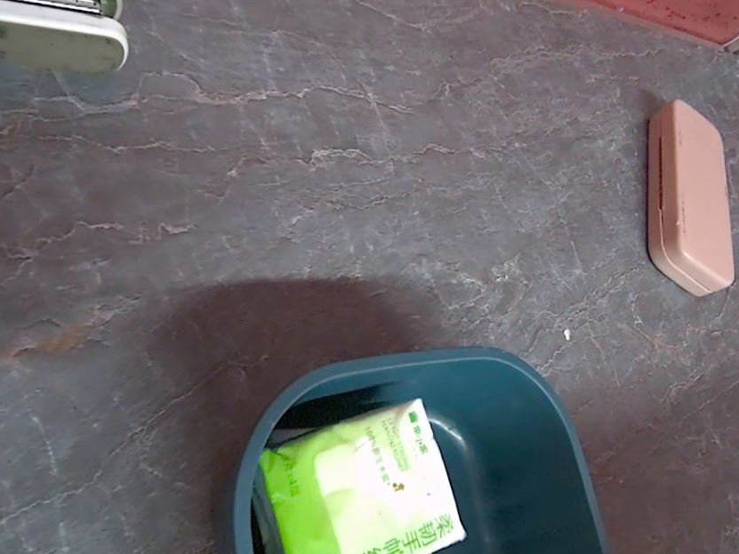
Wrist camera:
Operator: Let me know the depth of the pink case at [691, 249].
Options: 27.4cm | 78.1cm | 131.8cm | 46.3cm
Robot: 46.3cm
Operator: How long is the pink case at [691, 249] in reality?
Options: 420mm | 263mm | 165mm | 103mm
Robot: 165mm
